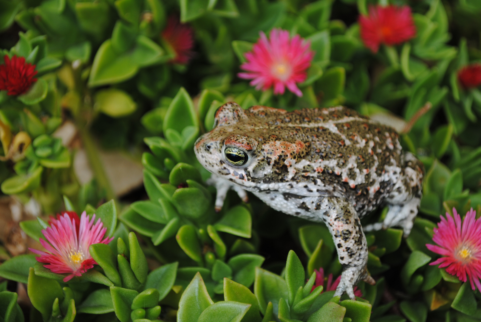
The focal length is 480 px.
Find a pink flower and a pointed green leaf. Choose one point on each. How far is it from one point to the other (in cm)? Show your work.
Pink flower: at (70, 243), depth ≈ 12.1 cm
Pointed green leaf: at (294, 275), depth ≈ 11.9 cm
Difference in the image plane ≈ 5.6 cm
Depth difference = 12.1 - 11.9 = 0.2 cm
Distance = sqrt(difference in the image plane^2 + depth difference^2) = sqrt(5.6^2 + 0.2^2) = 5.6 cm
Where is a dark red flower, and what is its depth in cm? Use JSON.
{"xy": [386, 26], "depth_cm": 17.3}
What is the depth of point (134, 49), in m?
0.17
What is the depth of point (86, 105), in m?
0.17
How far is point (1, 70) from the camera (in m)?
0.13
